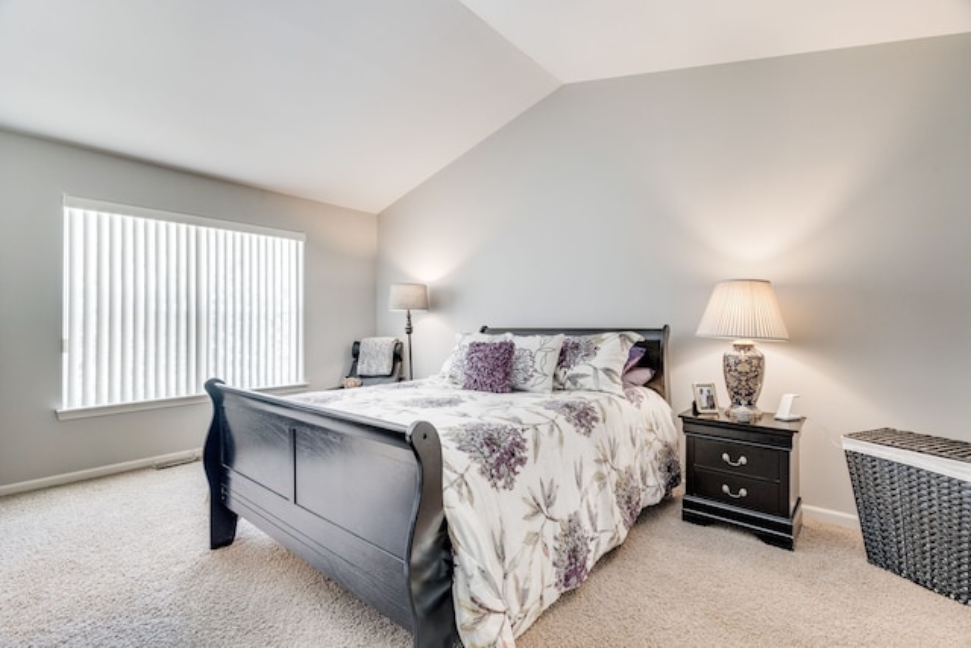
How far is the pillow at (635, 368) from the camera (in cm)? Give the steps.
Opposite edges: (638, 345), (638, 386)
Real span ≈ 26.7 cm
Span in the image = 386 - 345 = 41 px
Focal length ≈ 470 px
Depth = focal length · real span / span in the image = 470 · 26.7 / 41 = 306.1 cm
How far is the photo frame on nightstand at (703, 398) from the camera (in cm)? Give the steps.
Opposite edges: (705, 383), (705, 413)
Real span ≈ 18.0 cm
Span in the image = 413 - 383 = 30 px
Depth = focal length · real span / span in the image = 470 · 18.0 / 30 = 282.0 cm
